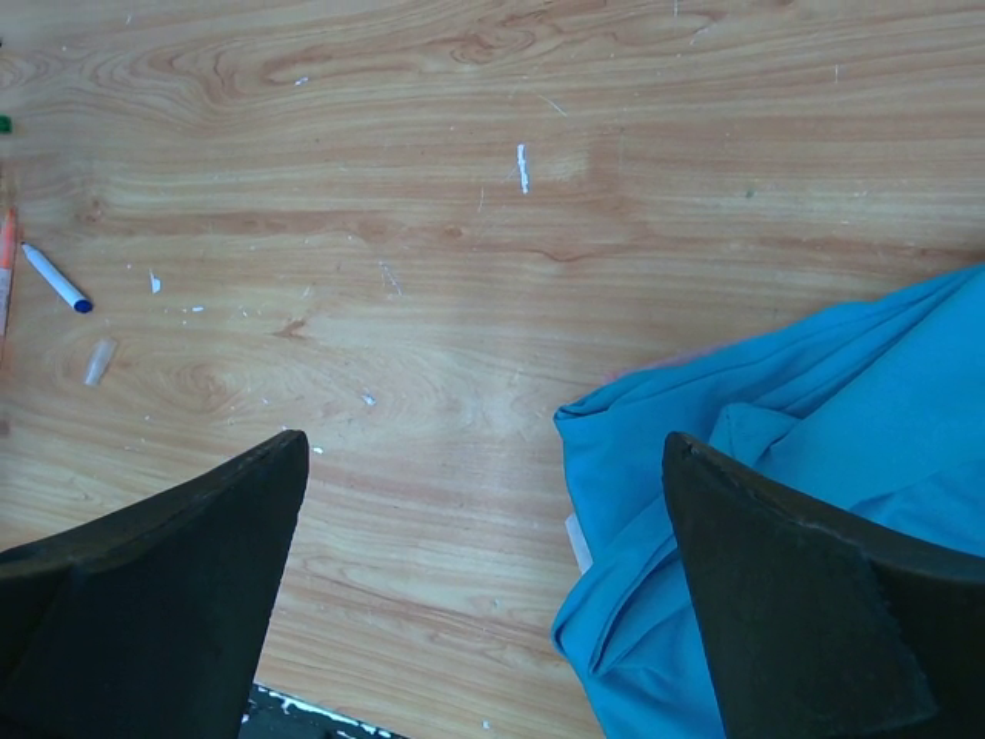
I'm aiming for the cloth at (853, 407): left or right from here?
right

